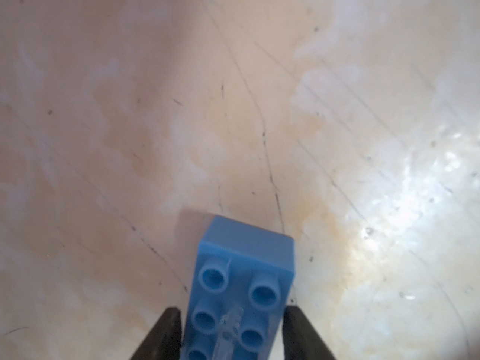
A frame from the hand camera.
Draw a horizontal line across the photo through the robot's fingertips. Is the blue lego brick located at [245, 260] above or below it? above
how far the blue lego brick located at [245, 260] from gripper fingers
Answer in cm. 3.2
